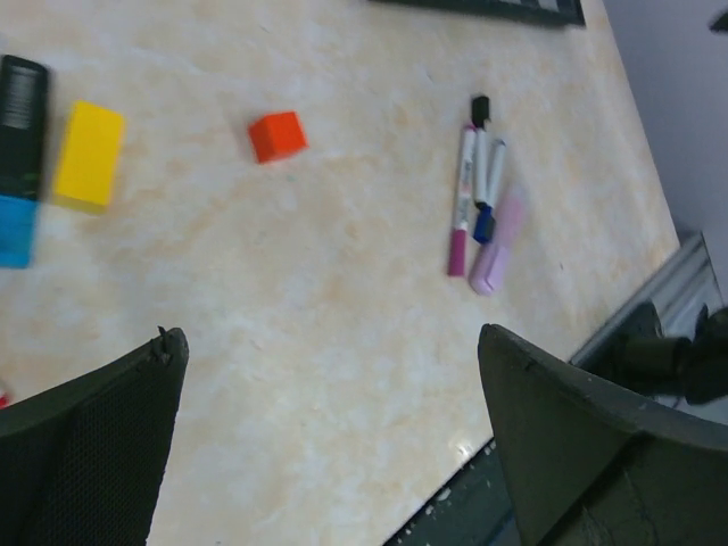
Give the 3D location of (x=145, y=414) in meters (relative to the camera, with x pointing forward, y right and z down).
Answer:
(0.110, -0.051, 0.033)

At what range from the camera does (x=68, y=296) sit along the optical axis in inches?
9.58

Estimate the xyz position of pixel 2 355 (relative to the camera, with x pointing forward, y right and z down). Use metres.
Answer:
(0.223, -0.173, 0.039)

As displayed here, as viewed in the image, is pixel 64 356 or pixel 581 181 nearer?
pixel 64 356

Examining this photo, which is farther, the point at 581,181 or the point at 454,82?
the point at 581,181

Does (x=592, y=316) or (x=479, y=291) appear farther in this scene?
(x=592, y=316)

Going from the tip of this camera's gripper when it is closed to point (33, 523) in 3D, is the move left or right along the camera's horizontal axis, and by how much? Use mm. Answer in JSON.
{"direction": "left", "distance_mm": 40}

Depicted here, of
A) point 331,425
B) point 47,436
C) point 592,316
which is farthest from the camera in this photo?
point 592,316

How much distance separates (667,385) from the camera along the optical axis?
1.624 feet

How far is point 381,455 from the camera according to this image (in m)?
0.352

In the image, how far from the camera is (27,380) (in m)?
0.228

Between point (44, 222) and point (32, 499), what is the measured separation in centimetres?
21.5

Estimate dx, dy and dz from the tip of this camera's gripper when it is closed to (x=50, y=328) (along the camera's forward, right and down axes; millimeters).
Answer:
(88, -149, 8)

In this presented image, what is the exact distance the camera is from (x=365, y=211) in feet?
1.208

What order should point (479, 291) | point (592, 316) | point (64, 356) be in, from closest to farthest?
point (64, 356)
point (479, 291)
point (592, 316)

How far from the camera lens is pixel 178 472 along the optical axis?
26.6 centimetres

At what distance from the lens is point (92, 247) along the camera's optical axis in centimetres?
25.2

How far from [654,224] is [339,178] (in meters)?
0.497

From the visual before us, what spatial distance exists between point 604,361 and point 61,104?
1.741 ft

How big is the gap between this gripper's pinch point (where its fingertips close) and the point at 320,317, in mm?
187

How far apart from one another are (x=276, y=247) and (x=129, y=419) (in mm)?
224

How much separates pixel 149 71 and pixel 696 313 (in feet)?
2.411

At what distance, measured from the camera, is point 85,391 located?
0.295 feet

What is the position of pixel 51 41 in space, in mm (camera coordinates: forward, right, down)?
(251, -167, -124)

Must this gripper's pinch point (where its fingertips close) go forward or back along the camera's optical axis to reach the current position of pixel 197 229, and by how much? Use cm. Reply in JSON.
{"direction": "forward", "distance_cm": 14.0}

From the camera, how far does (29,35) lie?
0.245m

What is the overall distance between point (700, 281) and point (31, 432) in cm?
83.2
